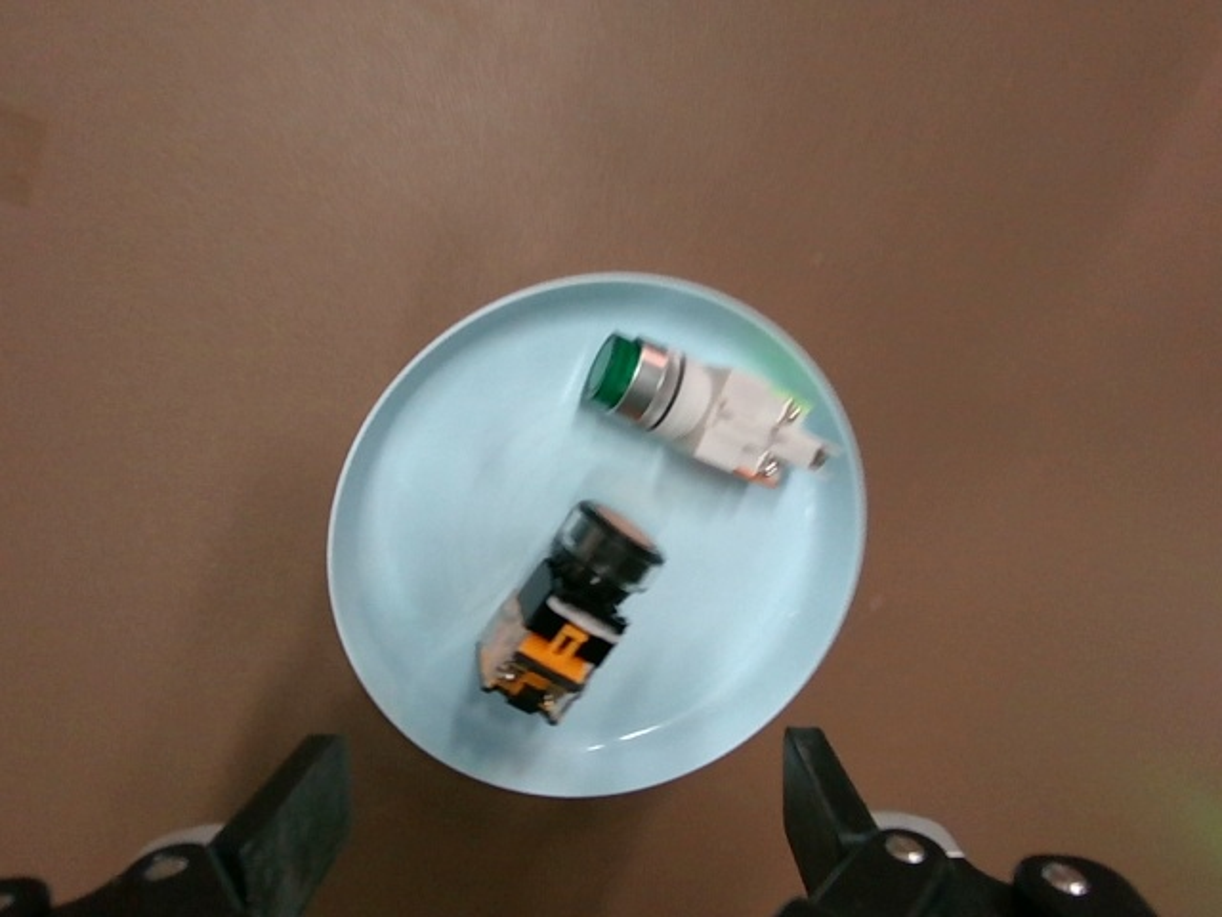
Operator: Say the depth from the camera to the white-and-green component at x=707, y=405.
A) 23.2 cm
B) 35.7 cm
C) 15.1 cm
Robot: A)
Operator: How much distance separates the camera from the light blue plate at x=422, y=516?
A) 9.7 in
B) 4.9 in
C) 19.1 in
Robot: A)
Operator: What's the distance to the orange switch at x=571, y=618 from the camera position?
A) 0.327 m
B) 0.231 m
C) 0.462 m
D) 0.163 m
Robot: B)
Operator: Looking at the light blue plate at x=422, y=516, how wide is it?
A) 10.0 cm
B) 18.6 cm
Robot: B)
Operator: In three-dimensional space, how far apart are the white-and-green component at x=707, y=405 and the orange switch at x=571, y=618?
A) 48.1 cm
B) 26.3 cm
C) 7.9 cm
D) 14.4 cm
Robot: C)
